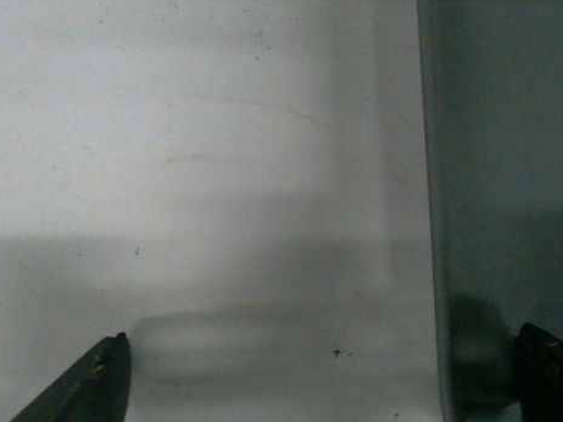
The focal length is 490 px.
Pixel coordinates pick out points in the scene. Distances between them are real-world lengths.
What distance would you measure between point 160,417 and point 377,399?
0.046 meters

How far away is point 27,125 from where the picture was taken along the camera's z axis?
10.9 centimetres

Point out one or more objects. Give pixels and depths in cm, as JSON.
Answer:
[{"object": "shelf", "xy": [178, 182], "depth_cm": 10.8}, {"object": "tray", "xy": [544, 159], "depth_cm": 11.3}]

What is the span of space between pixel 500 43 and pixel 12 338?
0.407 ft

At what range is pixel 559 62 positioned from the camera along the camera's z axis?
115 mm

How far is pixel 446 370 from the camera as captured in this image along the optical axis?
104 mm

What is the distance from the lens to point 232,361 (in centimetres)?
10.3

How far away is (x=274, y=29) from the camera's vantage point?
12.0cm

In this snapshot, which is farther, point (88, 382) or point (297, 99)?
point (297, 99)

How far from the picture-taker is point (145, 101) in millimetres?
111

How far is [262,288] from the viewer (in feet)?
0.345

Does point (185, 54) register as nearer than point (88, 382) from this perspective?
No

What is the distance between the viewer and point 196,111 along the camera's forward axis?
0.111 meters

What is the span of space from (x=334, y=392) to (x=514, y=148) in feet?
0.222

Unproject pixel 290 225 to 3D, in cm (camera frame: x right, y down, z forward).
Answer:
(0.2, 0.3, 10.8)

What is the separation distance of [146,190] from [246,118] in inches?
1.06

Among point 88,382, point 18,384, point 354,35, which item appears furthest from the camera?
point 354,35

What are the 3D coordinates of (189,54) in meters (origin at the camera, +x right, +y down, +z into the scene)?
(-0.021, -0.036, 0.116)
